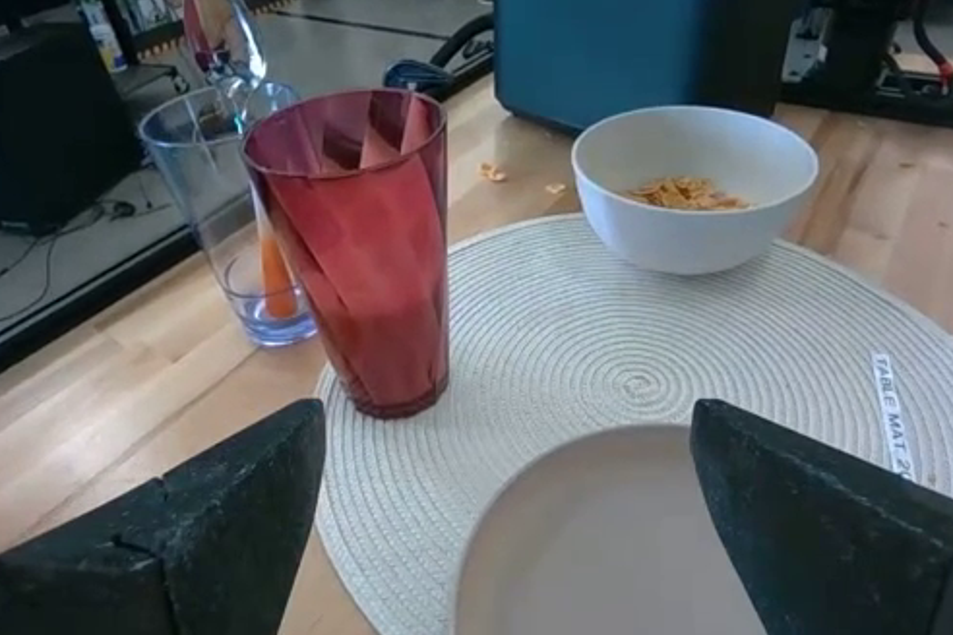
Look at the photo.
I need to move sideways to line up with the pale plate near (603,544), and the move is 2.2 in right.
Ignoring sideways offset, the pale plate near (603,544) is ahead of the fingertips along the gripper's axis by 4.9 in.
